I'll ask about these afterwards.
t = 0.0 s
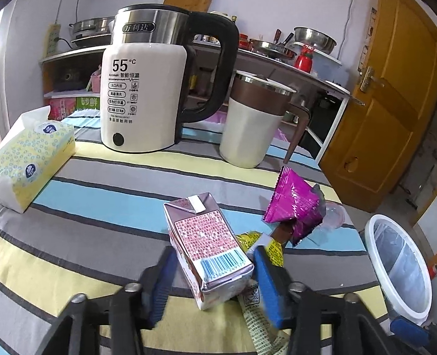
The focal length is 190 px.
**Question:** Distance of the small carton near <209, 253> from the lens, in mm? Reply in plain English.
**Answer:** 104 mm.

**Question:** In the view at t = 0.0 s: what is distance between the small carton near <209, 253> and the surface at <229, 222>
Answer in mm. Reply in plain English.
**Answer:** approx 95 mm

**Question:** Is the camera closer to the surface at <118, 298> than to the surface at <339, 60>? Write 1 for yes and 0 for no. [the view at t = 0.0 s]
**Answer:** 1

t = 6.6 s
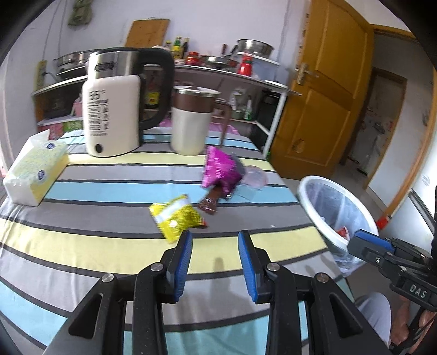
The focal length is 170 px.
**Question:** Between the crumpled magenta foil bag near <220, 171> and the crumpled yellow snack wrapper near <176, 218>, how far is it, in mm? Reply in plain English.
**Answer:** Approximately 90 mm.

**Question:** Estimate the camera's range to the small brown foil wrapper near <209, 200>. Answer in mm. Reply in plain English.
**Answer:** 234 mm.

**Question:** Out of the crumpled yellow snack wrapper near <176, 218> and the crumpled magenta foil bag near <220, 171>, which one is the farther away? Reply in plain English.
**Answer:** The crumpled magenta foil bag is further.

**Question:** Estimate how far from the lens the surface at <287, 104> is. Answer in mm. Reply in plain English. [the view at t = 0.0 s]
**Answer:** Around 244 mm.

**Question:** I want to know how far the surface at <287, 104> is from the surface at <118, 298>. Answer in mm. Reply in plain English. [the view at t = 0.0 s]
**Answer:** Straight line: 276 mm.

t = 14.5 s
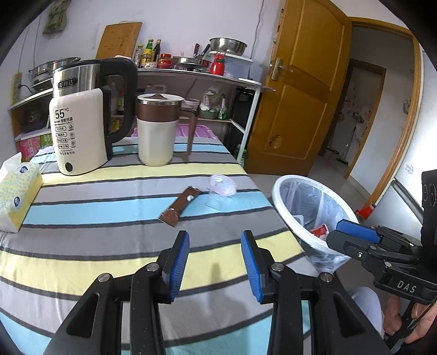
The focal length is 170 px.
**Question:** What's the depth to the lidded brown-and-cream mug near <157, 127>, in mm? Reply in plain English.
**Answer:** That's 270 mm.

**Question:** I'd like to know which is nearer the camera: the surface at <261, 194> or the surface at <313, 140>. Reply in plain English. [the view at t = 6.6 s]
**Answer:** That would be the surface at <261, 194>.

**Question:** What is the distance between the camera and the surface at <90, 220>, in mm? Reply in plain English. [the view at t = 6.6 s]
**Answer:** Maybe 169 mm.

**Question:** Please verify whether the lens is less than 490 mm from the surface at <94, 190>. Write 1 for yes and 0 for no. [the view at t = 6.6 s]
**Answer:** 1

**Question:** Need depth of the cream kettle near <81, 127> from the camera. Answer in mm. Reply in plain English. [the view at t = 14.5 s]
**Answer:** It's about 212 mm away.

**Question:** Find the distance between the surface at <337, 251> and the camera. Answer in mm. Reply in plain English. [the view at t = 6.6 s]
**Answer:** About 227 mm.

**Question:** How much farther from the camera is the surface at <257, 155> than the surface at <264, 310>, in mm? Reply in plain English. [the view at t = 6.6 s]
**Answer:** Depth difference is 277 mm.

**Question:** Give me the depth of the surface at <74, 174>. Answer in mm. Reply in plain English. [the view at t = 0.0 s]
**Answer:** The camera is 198 mm from the surface at <74, 174>.

